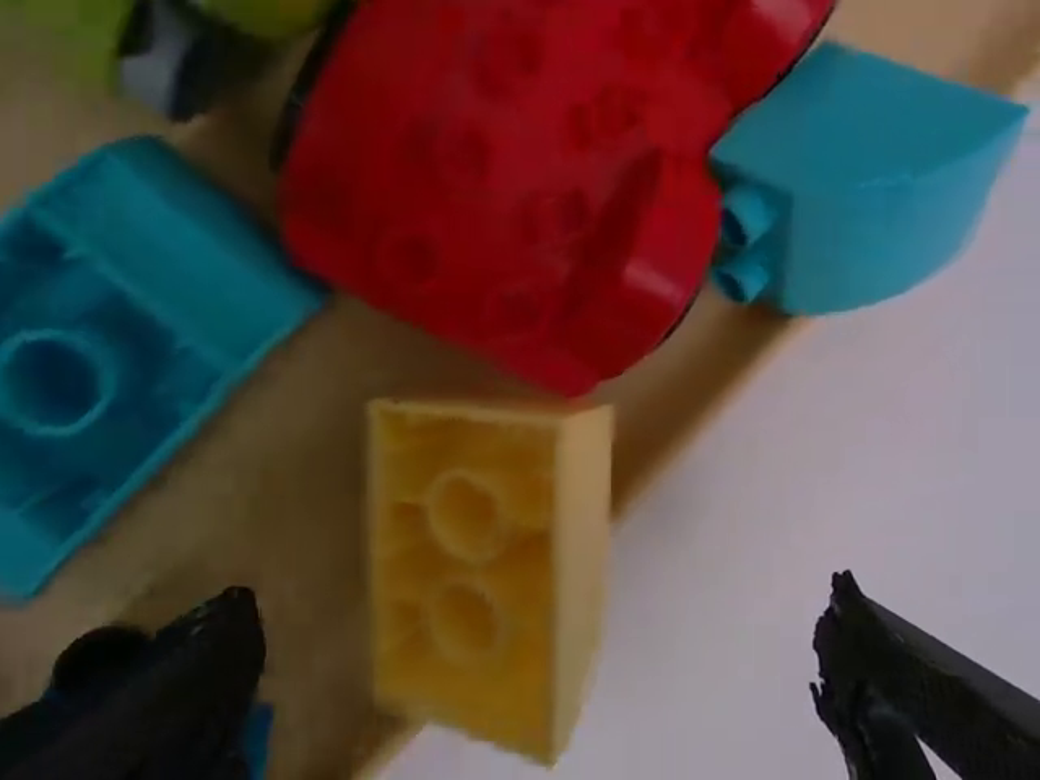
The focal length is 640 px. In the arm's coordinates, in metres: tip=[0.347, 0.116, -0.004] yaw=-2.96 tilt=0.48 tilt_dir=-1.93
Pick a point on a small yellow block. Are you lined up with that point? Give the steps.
Small yellow block: pixel (473, 576)
Spot straight below the gripper: (537, 626)
Offset right in the picture ≈ -0.010 m
Offset up in the picture ≈ 0.009 m
Picture right, in the arm's axes = (cos(yaw), sin(yaw)) = (cos(-2.96), sin(-2.96)) = (-0.984, -0.181)
Picture up, in the arm's axes = (-sin(yaw), cos(yaw)) = (0.181, -0.984)
Move = offset right × picture right + offset up × picture up = -0.010 × (-0.984, -0.181) + 0.009 × (0.181, -0.984) = (0.011, -0.007) m
New position = tip + move = (0.347, 0.116) + (0.011, -0.007) = (0.358, 0.109) m
Distance to move = √(0.011² + (-0.007)²) = 0.013 m
Lined up (within 0.02 m)? 0.013 < 0.02, so yes
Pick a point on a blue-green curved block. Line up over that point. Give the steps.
Blue-green curved block: pixel (894, 181)
Spot straight below the gripper: (537, 626)
Offset right in the picture ≈ 0.048 m
Offset up in the picture ≈ 0.064 m
Picture right, in the arm's axes = (cos(yaw), sin(yaw)) = (cos(-2.96), sin(-2.96)) = (-0.984, -0.181)
Picture up, in the arm's axes = (-sin(yaw), cos(yaw)) = (0.181, -0.984)
Move = offset right × picture right + offset up × picture up = 0.048 × (-0.984, -0.181) + 0.064 × (0.181, -0.984) = (-0.036, -0.072) m
New position = tip + move = (0.347, 0.116) + (-0.036, -0.072) = (0.311, 0.044) m
Distance to move = √((-0.036)² + (-0.072)²) = 0.080 m
Lined up already (within 0.02 m)? 0.080 ≥ 0.02, so no
